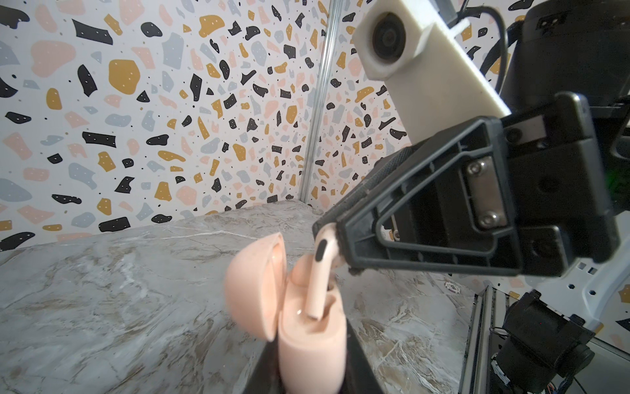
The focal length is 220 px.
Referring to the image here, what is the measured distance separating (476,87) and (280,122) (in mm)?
775

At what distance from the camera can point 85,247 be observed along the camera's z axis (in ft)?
1.516

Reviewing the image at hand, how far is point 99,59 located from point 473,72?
2.061ft

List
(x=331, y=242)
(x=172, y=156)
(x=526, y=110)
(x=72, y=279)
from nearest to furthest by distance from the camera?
(x=331, y=242) → (x=526, y=110) → (x=72, y=279) → (x=172, y=156)

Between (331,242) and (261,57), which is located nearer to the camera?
(331,242)

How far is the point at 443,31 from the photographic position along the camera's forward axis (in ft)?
0.345

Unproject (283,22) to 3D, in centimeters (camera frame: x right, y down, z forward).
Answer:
(-8.6, -53.8, 68.5)

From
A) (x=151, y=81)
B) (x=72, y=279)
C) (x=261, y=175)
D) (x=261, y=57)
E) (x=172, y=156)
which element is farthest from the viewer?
(x=261, y=175)

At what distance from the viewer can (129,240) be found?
51.1 centimetres

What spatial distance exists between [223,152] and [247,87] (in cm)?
20.1

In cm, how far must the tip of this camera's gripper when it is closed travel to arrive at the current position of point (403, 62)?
13.2

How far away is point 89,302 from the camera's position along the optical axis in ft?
1.162

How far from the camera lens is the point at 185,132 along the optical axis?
59.8 centimetres

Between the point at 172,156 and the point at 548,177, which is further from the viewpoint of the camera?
the point at 172,156

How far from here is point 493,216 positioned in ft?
0.303

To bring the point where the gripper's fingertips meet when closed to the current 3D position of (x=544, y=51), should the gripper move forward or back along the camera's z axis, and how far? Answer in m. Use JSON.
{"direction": "forward", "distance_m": 0.037}

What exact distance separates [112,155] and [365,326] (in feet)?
2.125

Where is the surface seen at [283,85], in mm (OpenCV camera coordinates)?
(-95, -397, 767)

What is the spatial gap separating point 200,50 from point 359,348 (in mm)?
697

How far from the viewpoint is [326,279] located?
74 mm

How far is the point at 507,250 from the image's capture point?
9.4cm

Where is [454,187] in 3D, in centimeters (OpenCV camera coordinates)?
(6.4, -0.9, 9.9)

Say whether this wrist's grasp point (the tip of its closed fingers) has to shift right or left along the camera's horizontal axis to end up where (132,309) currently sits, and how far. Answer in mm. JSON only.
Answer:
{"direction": "left", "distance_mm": 290}

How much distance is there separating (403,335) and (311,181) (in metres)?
0.710

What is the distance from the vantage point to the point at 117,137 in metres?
0.497

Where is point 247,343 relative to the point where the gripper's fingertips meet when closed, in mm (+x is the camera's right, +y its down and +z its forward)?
(-98, 147, 252)

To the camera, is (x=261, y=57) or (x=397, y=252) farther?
(x=261, y=57)
